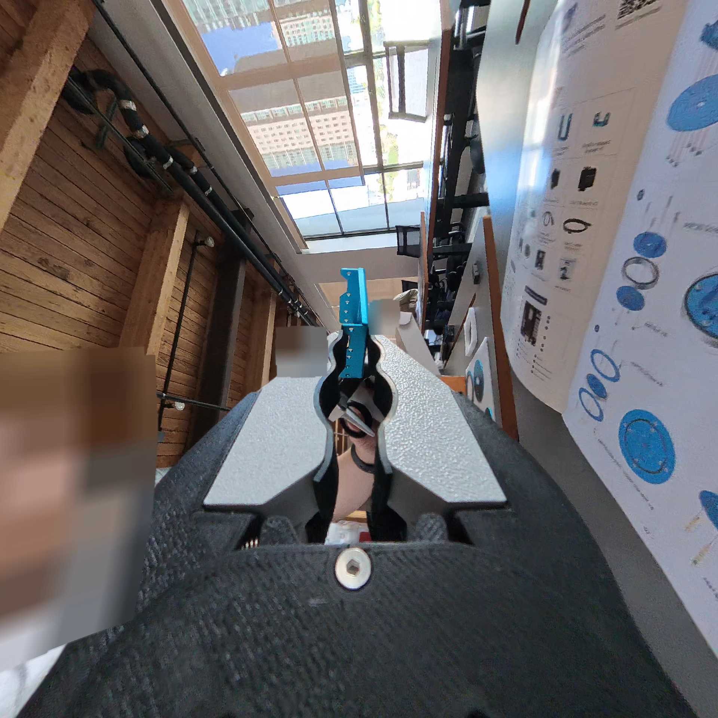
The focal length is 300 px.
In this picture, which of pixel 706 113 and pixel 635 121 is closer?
pixel 706 113

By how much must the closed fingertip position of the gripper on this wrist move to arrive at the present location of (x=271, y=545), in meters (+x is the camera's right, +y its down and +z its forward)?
(-0.015, 0.048, -0.097)

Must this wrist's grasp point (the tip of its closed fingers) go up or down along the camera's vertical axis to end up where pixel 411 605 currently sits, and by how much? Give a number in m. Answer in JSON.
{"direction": "down", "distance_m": 0.051}

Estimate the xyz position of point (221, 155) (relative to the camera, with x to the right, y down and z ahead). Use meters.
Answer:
(-1.619, -2.396, 3.539)

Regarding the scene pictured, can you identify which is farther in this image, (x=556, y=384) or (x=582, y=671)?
(x=556, y=384)

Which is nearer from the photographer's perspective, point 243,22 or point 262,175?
point 243,22

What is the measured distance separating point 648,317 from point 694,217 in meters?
0.050

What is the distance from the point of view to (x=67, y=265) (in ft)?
7.556

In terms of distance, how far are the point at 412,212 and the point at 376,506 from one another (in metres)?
5.222

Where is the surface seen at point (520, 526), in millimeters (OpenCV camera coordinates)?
(32, 33, 60)

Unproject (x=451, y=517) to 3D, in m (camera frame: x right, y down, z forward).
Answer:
(0.019, 0.033, 0.062)

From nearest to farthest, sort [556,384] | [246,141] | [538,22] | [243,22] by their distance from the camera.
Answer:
1. [556,384]
2. [538,22]
3. [243,22]
4. [246,141]

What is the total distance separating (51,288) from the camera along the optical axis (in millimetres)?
2190

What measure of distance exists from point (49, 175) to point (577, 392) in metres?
3.411

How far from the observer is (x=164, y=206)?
3118mm

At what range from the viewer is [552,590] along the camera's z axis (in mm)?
51

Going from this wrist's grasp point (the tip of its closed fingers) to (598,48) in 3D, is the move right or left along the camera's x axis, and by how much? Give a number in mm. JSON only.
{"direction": "right", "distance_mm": 139}

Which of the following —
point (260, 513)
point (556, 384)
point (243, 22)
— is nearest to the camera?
point (260, 513)

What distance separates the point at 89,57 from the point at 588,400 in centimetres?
416.6

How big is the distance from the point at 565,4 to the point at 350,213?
5141 mm

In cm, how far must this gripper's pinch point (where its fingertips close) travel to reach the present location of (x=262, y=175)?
488.3

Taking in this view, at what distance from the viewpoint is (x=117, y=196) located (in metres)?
2.732

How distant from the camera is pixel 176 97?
9.704 ft

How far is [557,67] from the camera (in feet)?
0.695

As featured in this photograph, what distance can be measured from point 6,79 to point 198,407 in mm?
2896

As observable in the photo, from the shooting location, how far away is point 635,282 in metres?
0.170

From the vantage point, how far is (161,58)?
8.743 ft
